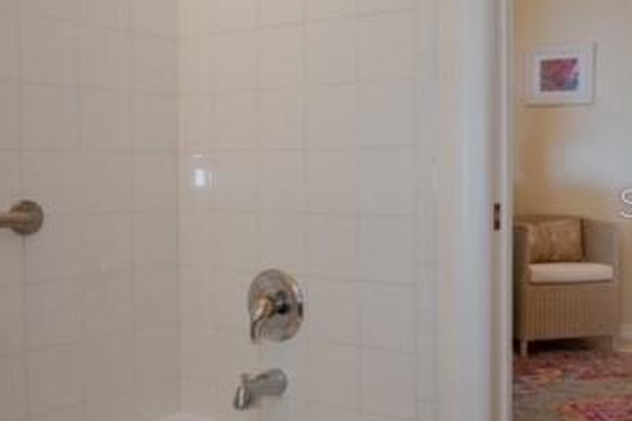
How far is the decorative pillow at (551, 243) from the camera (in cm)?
474.2
